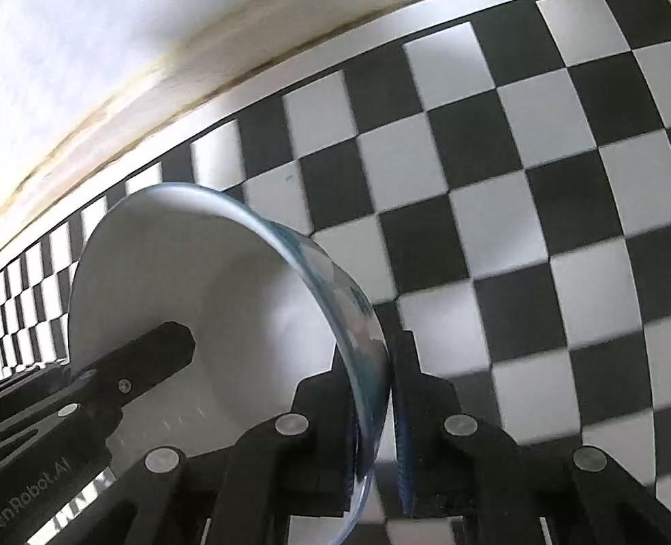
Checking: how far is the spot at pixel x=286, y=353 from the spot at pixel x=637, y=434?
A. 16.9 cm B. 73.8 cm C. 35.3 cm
A.

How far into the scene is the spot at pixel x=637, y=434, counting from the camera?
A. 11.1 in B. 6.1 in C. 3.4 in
B.

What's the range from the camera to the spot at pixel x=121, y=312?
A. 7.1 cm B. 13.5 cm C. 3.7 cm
B.

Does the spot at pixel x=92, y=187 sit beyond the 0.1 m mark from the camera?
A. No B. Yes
B.

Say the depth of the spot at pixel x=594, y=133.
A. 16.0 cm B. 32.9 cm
A.

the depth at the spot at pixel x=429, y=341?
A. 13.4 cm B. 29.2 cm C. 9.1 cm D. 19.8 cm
D.

